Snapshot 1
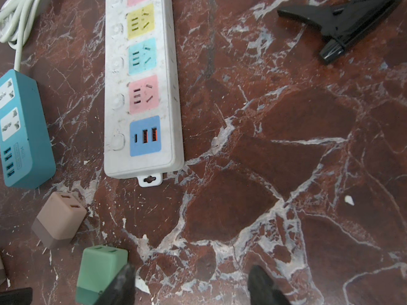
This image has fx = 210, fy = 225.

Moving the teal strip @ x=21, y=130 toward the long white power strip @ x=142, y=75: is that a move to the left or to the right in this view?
right
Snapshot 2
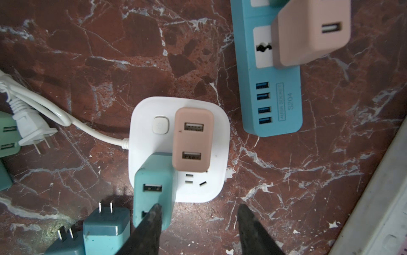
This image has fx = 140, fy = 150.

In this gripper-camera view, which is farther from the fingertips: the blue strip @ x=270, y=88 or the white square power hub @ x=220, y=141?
the blue strip
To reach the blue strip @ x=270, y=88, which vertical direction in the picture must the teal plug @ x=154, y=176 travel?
up
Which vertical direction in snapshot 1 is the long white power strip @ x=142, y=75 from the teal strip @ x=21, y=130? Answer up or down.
up
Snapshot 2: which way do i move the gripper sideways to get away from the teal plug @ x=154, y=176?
right
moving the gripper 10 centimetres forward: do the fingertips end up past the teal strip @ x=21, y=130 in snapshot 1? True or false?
false
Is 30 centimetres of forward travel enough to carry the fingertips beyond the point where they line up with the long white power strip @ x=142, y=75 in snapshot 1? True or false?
true
